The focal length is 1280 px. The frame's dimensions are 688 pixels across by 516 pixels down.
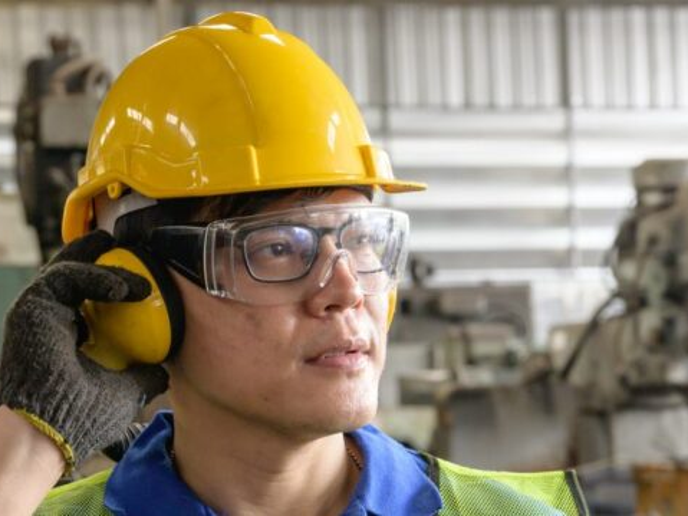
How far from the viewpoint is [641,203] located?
19.6ft

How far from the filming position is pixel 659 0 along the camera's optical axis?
11829 mm

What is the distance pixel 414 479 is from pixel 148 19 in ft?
32.4

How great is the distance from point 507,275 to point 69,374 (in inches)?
404

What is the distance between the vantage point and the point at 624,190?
11495 millimetres

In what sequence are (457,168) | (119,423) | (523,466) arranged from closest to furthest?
(119,423) < (523,466) < (457,168)

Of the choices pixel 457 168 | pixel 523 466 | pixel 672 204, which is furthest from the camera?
pixel 457 168

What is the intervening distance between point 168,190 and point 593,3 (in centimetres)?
1087

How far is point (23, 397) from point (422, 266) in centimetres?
636

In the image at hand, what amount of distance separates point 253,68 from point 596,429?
510cm

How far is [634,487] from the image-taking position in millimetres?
6056

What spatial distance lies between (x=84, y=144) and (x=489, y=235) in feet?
24.3

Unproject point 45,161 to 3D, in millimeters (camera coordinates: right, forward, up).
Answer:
(-981, 4173, 316)

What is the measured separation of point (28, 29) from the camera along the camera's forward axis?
10761mm

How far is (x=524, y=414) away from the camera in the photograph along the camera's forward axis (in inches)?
266

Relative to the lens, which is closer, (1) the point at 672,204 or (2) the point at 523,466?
(1) the point at 672,204

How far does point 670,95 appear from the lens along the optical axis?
1179cm

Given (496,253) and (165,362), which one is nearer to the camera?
(165,362)

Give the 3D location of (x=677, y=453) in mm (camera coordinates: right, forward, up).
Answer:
(1574, 6106, -924)

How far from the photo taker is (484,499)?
1488 millimetres

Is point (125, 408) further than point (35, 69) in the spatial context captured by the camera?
No

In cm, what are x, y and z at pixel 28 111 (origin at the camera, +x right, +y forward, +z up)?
(-106, 428, 49)

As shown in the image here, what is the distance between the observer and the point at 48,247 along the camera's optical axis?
415cm
